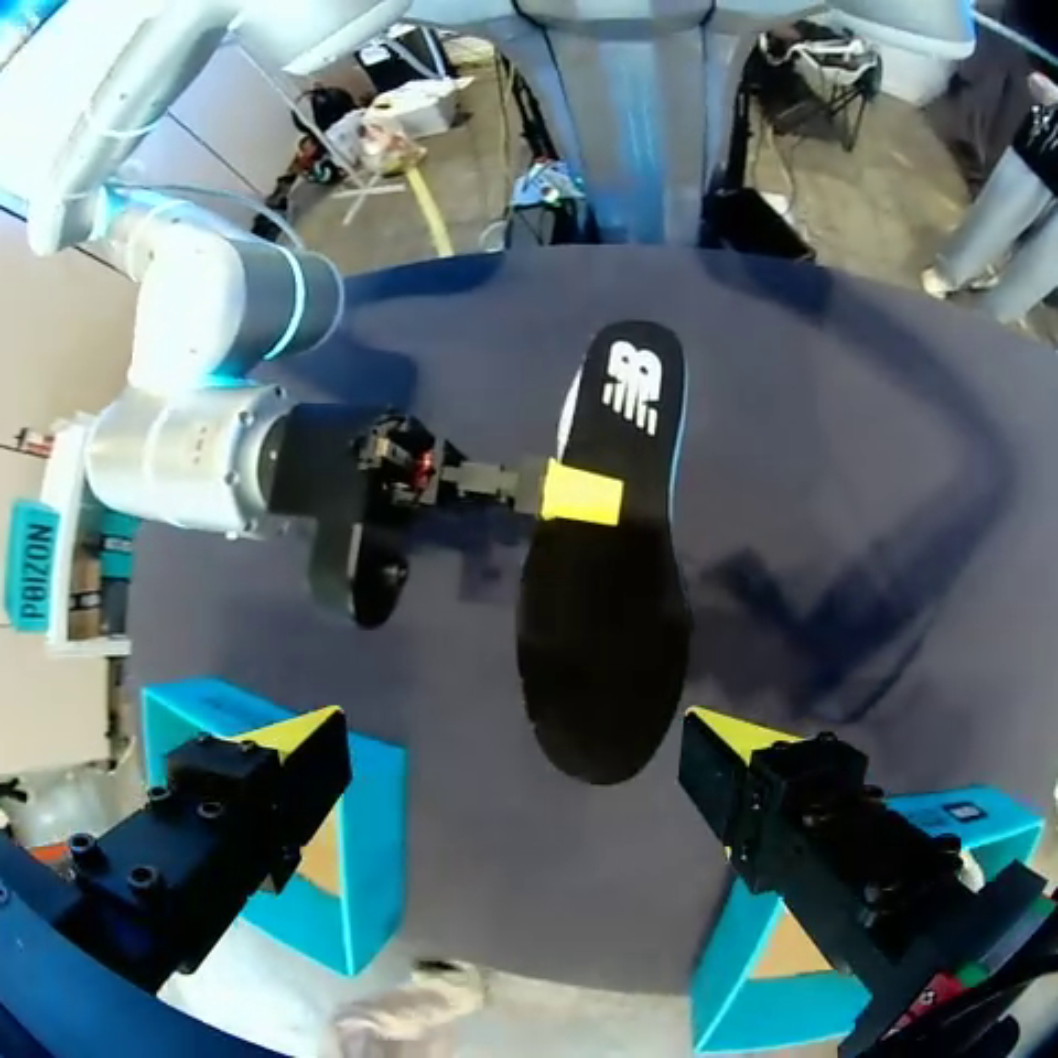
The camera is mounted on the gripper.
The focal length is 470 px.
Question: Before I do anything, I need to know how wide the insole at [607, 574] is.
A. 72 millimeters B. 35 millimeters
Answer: A

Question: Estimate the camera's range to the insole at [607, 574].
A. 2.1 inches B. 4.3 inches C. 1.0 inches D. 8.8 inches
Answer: D

